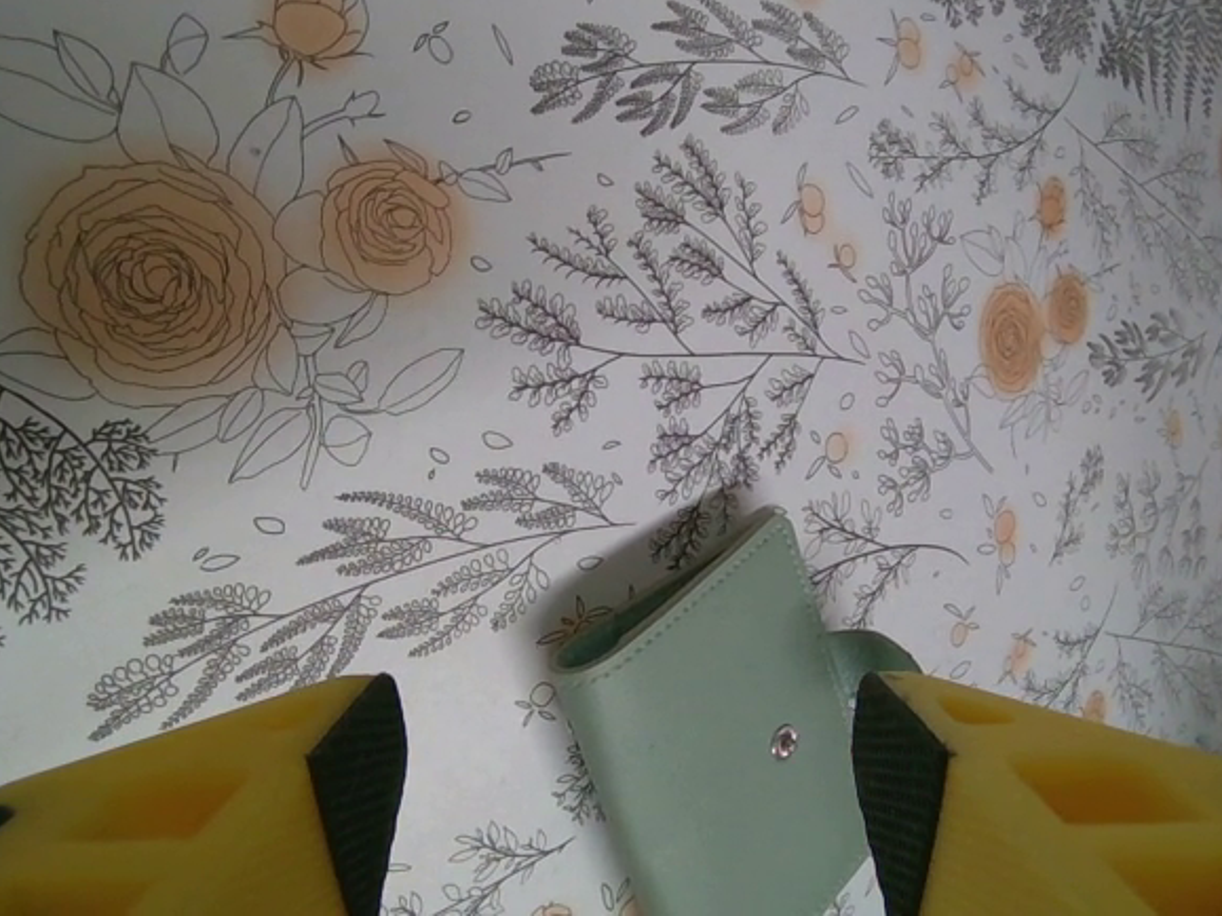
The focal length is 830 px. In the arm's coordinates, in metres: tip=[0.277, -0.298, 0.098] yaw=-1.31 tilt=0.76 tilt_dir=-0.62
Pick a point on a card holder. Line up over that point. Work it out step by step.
Card holder: at (705, 699)
Spot straight below the gripper: (379, 590)
Error right in the picture ≈ 0.070 m
Error up in the picture ≈ -0.032 m
Picture right, in the arm's axes = (cos(yaw), sin(yaw)) = (cos(-1.31), sin(-1.31)) = (0.258, -0.966)
Picture up, in the arm's axes = (-sin(yaw), cos(yaw)) = (0.966, 0.258)
Move = error right × picture right + error up × picture up = 0.070 × (0.258, -0.966) + (-0.032) × (0.966, 0.258) = (-0.013, -0.076) m
Goal = tip + move = (0.277, -0.298) + (-0.013, -0.076) = (0.264, -0.374) m
Distance to move = √((-0.013)² + (-0.076)²) = 0.077 m
Lined up to begin with (within 0.02 m)? 0.077 ≥ 0.02, so no
